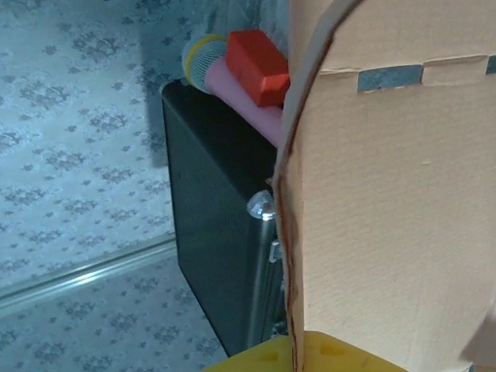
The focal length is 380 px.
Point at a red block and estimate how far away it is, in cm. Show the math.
Position in the image: (256, 62)
Endpoints: (239, 82), (279, 51)
Size in pixels = √((279 - 239)² + (82 - 51)²) = 51 px
Actual size ≈ 4.0 cm
Distance from the camera = focal length · actual size / size in pixels = 380 · 4.0 / 51 = 29.8 cm
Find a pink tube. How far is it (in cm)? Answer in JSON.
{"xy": [265, 118], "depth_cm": 30.1}
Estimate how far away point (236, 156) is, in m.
0.30
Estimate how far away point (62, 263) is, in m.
0.73
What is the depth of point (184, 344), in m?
0.75
